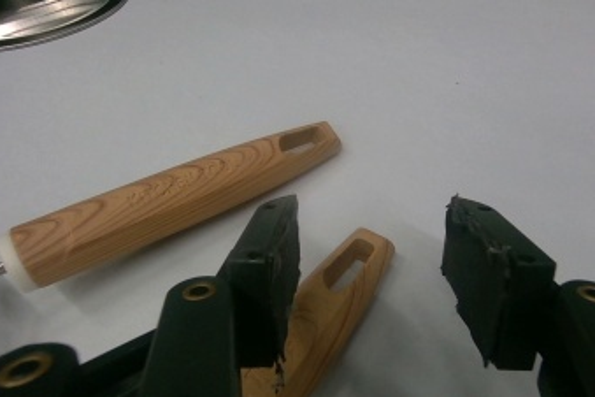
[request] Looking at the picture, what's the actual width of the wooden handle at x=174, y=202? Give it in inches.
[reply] 0.8 inches
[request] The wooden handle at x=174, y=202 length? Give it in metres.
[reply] 0.123 metres
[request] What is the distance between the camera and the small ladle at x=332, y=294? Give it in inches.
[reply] 4.5 inches
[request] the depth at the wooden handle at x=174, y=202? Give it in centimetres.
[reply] 13.0 centimetres
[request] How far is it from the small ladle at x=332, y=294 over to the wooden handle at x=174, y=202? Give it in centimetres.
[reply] 6.3 centimetres
